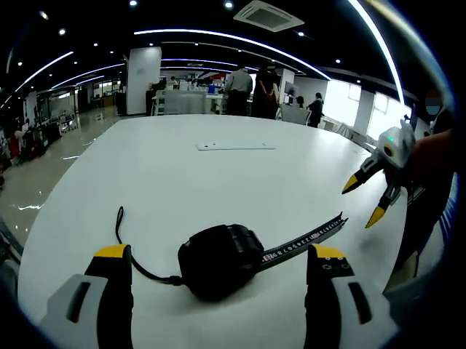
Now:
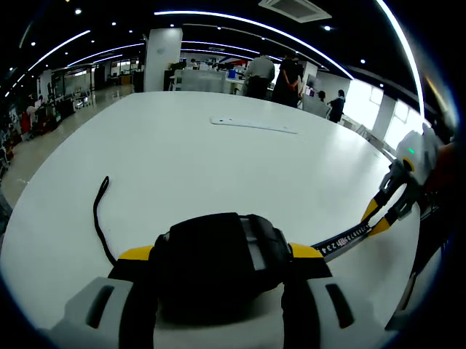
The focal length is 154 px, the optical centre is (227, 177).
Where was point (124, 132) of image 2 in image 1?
[124, 164]
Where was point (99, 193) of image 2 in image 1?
[117, 221]
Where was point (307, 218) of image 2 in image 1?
[285, 222]
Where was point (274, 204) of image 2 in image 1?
[257, 215]
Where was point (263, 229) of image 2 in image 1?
[242, 231]
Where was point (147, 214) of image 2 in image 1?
[162, 233]
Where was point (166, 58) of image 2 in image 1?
[147, 78]
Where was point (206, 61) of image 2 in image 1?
[185, 78]
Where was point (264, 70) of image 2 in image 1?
[242, 83]
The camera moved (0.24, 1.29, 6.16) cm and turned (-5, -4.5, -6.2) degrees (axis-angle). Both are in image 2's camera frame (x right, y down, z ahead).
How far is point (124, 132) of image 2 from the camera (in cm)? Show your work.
Same point in image 1: (124, 164)
Lens distortion: too large to triangulate
Depth ≈ 29.1 cm
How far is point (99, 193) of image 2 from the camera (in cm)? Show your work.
Same point in image 1: (117, 221)
Lens distortion: too large to triangulate
Depth ≈ 14.8 cm
